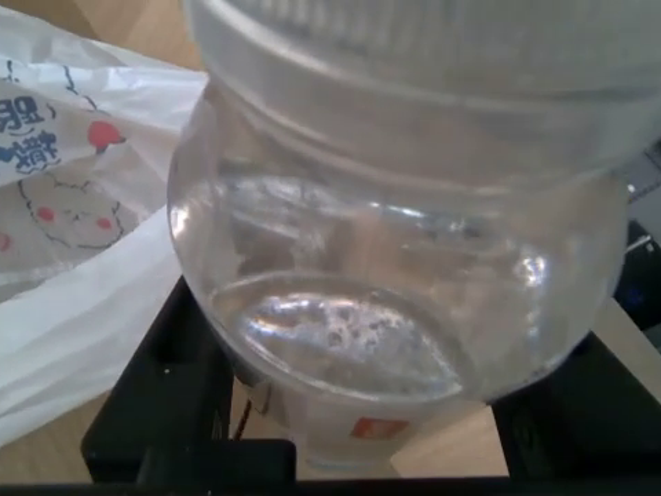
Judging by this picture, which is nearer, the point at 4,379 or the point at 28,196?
the point at 4,379

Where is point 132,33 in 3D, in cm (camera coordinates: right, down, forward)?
(-22.7, -24.7, 50.5)

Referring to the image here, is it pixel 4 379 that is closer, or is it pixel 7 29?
pixel 4 379

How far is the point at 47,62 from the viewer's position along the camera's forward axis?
259 millimetres

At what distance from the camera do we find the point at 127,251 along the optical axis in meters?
0.222

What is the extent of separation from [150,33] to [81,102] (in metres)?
0.277

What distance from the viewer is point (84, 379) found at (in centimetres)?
24.1

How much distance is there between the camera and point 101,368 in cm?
24.4

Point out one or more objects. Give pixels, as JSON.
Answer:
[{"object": "bottle", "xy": [393, 276]}]

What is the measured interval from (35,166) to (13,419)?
185 millimetres

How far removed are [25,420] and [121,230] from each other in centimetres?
18.5

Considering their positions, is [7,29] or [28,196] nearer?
[7,29]

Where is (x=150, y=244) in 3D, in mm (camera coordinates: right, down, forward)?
(-93, -2, 228)

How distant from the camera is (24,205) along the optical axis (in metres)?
0.330

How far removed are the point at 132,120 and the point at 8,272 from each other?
13.7 cm

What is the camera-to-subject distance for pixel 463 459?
0.428 metres

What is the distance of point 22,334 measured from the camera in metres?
0.178

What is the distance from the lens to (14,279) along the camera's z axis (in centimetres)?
29.8
